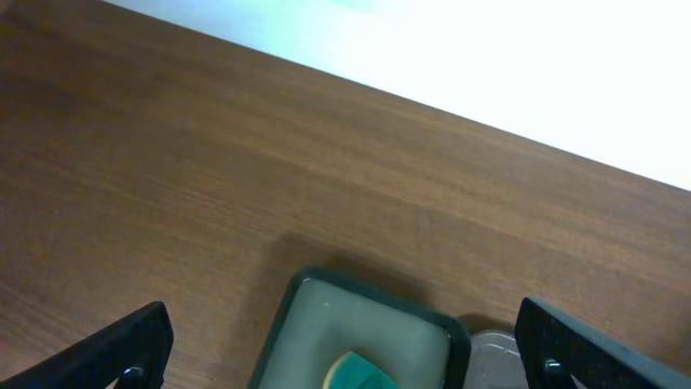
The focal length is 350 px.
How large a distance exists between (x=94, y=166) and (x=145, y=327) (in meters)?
0.422

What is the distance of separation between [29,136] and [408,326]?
0.499 metres

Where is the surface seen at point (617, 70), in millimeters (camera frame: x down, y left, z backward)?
(-132, -286, -366)

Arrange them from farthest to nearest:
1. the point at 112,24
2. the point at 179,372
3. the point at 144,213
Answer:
the point at 112,24, the point at 144,213, the point at 179,372

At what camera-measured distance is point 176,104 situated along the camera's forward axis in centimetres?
45.8

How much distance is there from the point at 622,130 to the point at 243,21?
19.96 inches

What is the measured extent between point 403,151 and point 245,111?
215 millimetres

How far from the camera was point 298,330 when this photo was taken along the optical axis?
36.3 centimetres

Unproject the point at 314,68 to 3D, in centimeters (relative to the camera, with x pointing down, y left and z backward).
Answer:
(-18.2, 4.6, -50.3)

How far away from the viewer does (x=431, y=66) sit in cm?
43.8

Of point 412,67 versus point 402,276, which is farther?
point 412,67

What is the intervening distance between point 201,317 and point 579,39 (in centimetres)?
47.9

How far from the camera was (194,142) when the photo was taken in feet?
1.441

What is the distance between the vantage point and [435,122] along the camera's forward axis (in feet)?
1.602

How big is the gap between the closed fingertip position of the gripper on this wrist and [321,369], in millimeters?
293

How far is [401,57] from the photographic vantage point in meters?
0.440

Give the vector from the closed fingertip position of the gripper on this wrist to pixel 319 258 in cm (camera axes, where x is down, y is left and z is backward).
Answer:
(3.8, 3.0, -30.4)

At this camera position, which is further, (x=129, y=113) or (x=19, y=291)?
(x=129, y=113)

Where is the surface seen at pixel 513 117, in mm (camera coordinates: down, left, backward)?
(-105, -225, -470)

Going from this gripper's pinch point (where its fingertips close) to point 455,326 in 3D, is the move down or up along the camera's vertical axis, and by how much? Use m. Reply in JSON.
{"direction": "down", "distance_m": 0.099}

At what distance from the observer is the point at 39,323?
1.133 ft

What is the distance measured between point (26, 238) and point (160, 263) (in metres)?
0.146

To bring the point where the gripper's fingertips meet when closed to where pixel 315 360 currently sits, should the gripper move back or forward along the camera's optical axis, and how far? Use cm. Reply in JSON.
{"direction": "forward", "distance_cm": 25.9}

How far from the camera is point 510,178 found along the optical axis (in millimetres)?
466

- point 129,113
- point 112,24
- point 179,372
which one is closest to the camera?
point 179,372

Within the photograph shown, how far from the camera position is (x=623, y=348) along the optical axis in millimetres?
68

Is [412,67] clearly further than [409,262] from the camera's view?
Yes
